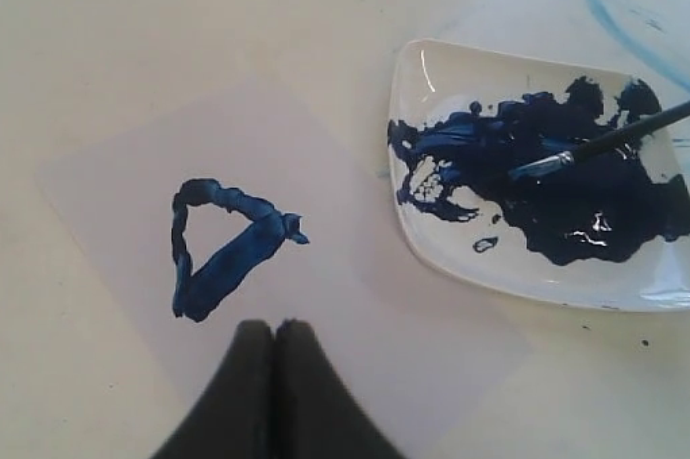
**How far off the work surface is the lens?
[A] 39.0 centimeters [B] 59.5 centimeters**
A

